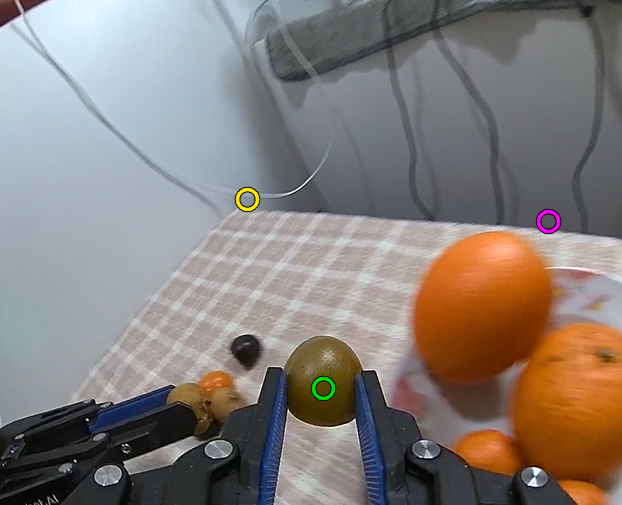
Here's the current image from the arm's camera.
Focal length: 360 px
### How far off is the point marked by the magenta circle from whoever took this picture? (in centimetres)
41.9 cm.

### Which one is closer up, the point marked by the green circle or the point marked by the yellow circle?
The point marked by the green circle.

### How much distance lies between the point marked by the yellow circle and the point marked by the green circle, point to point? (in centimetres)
45.5 cm.

